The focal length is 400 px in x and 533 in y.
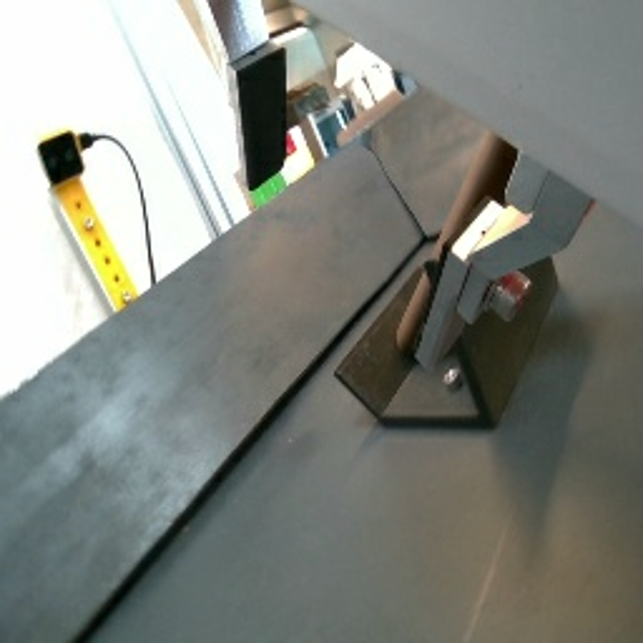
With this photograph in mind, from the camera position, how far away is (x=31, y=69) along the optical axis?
0.51 metres

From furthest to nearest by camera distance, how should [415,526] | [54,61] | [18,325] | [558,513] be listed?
[54,61] > [18,325] > [415,526] > [558,513]

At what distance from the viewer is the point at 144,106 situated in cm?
57.7

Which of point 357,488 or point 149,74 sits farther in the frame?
point 149,74

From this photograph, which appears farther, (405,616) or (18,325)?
(18,325)

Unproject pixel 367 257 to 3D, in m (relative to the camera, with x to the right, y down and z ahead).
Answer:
(0.071, -0.066, 0.517)

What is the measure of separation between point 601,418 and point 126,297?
49.3 centimetres

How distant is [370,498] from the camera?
0.22 metres

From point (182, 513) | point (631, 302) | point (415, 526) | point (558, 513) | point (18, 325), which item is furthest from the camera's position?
point (18, 325)

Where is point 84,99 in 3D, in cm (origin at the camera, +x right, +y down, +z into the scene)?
(-31.6, -23.3, 53.6)

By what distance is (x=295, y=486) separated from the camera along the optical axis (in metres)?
0.27

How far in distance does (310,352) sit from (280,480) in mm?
147

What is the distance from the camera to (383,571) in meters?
0.18

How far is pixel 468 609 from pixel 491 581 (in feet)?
0.04

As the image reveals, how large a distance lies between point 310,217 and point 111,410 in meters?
0.32

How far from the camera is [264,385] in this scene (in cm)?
39.6

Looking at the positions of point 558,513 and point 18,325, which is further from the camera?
point 18,325

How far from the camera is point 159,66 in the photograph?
56.8 centimetres

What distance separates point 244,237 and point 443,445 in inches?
14.69

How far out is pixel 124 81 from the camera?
566 mm

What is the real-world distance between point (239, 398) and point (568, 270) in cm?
28.8

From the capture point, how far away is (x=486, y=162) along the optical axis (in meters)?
0.20

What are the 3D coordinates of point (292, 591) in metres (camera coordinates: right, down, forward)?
(-0.011, 0.102, 0.200)
